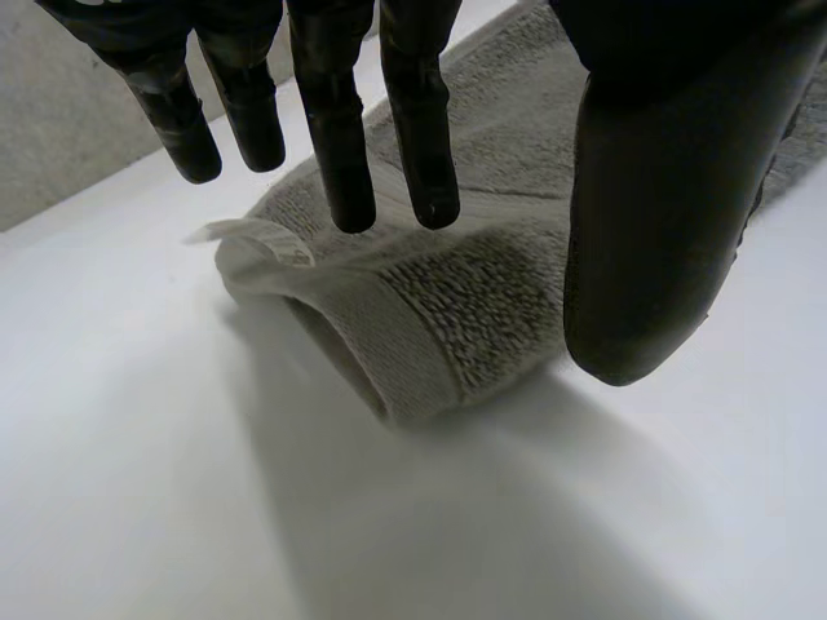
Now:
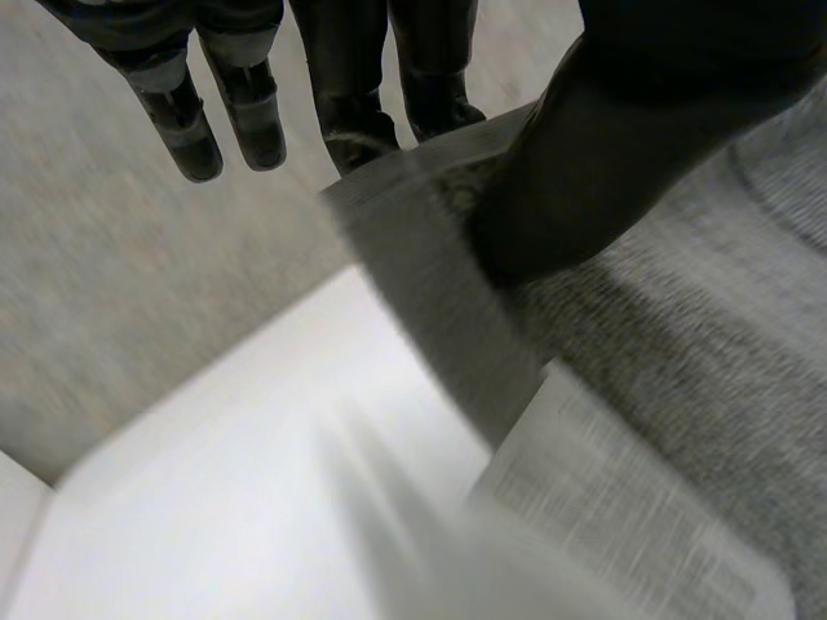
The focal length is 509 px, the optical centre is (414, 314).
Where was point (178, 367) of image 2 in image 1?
[8, 203]
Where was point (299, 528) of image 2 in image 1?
[92, 326]
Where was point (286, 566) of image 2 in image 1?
[66, 359]
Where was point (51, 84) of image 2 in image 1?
out of view
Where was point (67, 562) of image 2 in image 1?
out of view
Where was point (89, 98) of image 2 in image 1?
out of view
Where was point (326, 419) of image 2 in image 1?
[154, 234]
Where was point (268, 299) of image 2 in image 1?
[124, 138]
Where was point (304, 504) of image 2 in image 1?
[105, 306]
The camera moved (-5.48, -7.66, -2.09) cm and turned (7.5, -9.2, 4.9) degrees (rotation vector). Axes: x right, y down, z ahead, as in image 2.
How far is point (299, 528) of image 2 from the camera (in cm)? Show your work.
Same point in image 1: (92, 326)
Lens distortion: small
Corrected for the turn = (92, 326) rotated by (-7.5, 9.2, -4.9) degrees = (198, 412)
Disparity in y = 412 - 528 = -116 px
Pixels from centre = 412 - 314 = 98 px
Depth = (focal length * move down - pixels from centre * move ahead) / disparity = (509 * (-7.66) - 98 * (-2.09)) / (-116) = (-3898.94 - (-204.82)) / (-116) = -3694.12 / (-116) = 31.8 cm
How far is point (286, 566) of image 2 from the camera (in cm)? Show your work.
Same point in image 1: (66, 359)
Lens distortion: small
Corrected for the turn = (66, 359) rotated by (-7.5, 9.2, -4.9) degrees = (176, 445)
Disparity in y = 445 - 566 = -121 px
Pixels from centre = 445 - 314 = 131 px
Depth = (focal length * move down - pixels from centre * move ahead) / disparity = (509 * (-7.66) - 131 * (-2.09)) / (-121) = (-3898.94 - (-273.79)) / (-121) = -3625.15 / (-121) = 30.0 cm
